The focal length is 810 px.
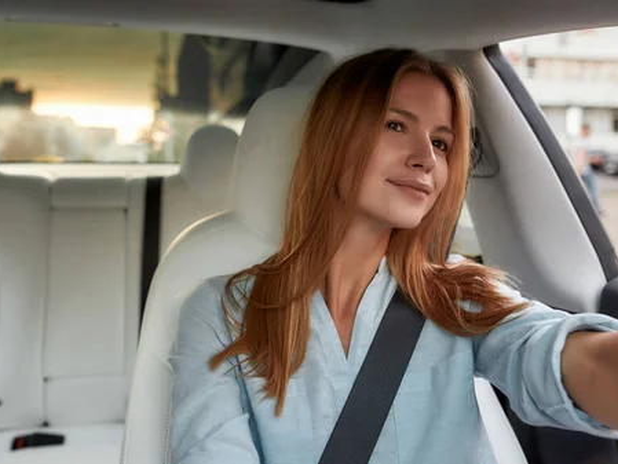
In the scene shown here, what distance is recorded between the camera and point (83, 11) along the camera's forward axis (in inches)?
88.7

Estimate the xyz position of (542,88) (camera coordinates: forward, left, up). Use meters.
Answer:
(2.04, -0.59, 0.36)

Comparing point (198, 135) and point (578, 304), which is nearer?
point (578, 304)

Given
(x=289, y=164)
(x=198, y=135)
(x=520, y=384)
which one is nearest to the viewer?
(x=520, y=384)

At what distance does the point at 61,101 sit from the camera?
2.98m

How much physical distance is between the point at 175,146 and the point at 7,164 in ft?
1.89

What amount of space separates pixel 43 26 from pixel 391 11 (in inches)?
47.3

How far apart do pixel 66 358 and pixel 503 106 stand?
4.75ft

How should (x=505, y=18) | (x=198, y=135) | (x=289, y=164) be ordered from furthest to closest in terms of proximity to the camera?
(x=198, y=135) > (x=505, y=18) > (x=289, y=164)

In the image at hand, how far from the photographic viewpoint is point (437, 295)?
1.32 m

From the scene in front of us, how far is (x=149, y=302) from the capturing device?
1499 mm

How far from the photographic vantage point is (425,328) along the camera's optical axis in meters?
1.30

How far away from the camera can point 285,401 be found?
1197mm

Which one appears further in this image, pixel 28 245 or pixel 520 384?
pixel 28 245

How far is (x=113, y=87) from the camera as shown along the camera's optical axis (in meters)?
3.08

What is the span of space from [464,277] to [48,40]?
1.95 metres

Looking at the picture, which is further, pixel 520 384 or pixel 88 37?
pixel 88 37

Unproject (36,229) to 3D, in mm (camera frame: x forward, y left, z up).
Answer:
(2442, 823, 8)

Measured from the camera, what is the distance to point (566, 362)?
1.03 meters

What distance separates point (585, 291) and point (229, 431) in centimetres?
103

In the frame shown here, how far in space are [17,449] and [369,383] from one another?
1.48 meters

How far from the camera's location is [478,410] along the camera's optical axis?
1265mm

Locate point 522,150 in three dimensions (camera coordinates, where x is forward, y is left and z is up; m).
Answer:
(2.01, -0.52, 0.20)
